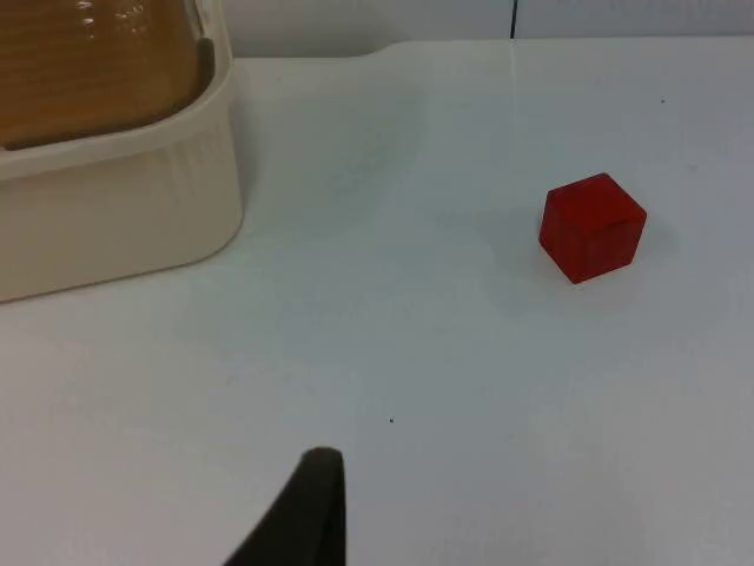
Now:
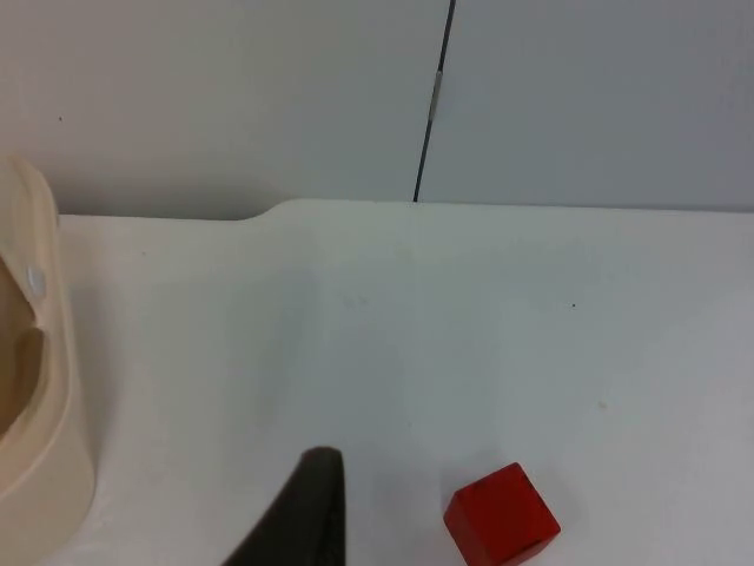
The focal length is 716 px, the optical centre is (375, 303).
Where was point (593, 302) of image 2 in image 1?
[683, 99]
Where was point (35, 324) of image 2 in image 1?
[205, 36]
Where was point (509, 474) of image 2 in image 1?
[598, 179]
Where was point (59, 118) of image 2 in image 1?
out of view
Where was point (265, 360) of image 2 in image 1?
[381, 144]
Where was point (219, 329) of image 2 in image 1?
[342, 125]
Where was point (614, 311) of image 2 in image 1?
[704, 105]
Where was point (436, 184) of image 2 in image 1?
[532, 17]
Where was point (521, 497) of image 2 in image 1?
[609, 193]
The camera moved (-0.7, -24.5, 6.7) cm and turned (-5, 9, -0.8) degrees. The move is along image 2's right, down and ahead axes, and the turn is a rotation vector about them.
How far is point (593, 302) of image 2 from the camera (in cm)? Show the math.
Same point in image 1: (683, 99)
Lens distortion: small
Corrected for the turn = (683, 99) rotated by (5, -9, 0.8) degrees = (567, 46)
Disparity in y = 46 − 302 = -256 px
Pixels from centre = 46 − 303 = -257 px
Depth = (focal length × move down − pixels from centre × move ahead) / disparity = (716 × (-24.5) − (-257) × 6.7) / (-256) = (-17542 − (-1721.9)) / (-256) = -15820.1 / (-256) = 61.8 cm
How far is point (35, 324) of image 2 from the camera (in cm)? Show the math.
Same point in image 1: (205, 36)
Lens distortion: small
Corrected for the turn = (205, 36) rotated by (5, -9, 0.8) degrees = (76, -58)
Disparity in y = -58 − 324 = -382 px
Pixels from centre = -58 − 303 = -361 px
Depth = (focal length × move down − pixels from centre × move ahead) / disparity = (716 × (-24.5) − (-361) × 6.7) / (-382) = (-17542 − (-2418.7)) / (-382) = -15123.3 / (-382) = 39.6 cm
